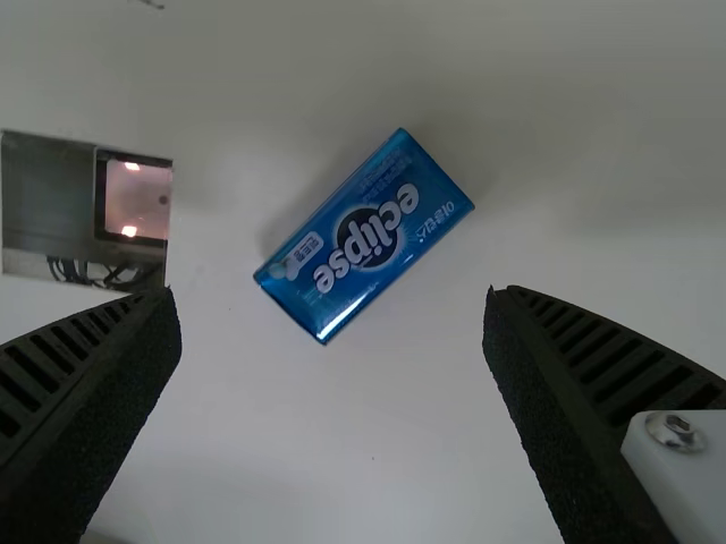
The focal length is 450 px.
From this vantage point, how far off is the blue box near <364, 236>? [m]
Close to 0.16 m.
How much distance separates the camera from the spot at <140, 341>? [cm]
The depth is 9 cm.
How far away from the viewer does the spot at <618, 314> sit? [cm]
It's 18 cm away.
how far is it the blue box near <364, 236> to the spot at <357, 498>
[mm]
129 mm or so.
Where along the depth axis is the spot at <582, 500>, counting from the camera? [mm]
Maybe 66 mm.
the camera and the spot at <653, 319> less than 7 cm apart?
no
